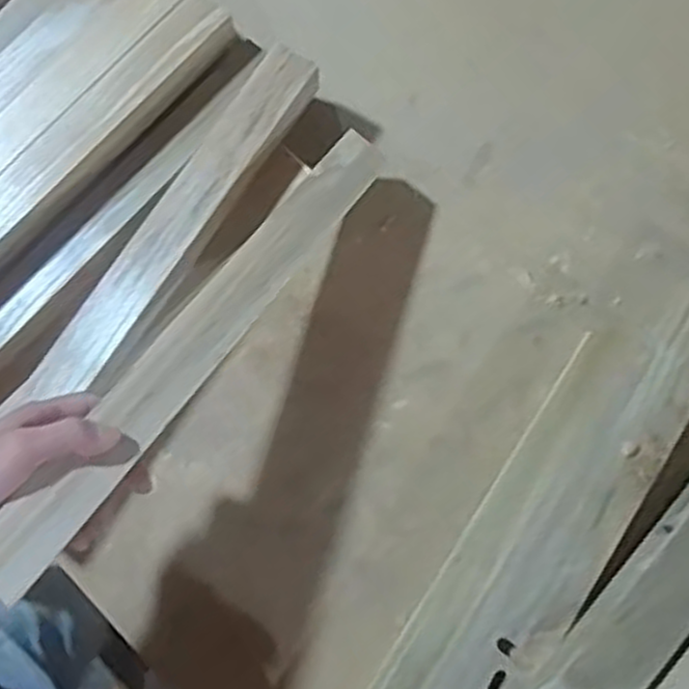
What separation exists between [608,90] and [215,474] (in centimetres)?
50.8

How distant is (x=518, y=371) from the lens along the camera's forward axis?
753 millimetres

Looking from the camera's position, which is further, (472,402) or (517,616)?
(472,402)

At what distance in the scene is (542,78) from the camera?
2.585ft

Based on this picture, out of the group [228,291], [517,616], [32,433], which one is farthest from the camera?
[517,616]

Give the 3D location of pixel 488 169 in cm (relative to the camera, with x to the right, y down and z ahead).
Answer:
(13.4, -16.8, 77.9)

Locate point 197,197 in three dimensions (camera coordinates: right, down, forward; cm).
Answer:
(-12.5, -12.5, 67.5)

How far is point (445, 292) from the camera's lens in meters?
0.756

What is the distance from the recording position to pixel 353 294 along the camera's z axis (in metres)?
0.756

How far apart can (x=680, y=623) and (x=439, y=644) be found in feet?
0.551

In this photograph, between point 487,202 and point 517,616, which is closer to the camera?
point 517,616

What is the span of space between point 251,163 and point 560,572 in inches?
15.93

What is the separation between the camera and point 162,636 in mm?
704

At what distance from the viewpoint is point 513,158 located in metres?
0.779

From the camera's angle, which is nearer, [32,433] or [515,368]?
[32,433]

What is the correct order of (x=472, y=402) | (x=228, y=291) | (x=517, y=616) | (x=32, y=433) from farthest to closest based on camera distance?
(x=472, y=402)
(x=517, y=616)
(x=228, y=291)
(x=32, y=433)

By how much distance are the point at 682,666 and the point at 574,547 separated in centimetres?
9.9

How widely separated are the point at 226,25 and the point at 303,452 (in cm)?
38.8

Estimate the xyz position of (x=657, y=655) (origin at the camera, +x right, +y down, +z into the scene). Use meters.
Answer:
(0.211, 0.209, 0.634)

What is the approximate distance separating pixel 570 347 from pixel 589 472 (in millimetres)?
114

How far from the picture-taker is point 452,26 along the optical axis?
2.592 feet

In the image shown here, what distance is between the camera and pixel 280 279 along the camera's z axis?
62.6 centimetres

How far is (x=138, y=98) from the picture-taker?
0.691 m
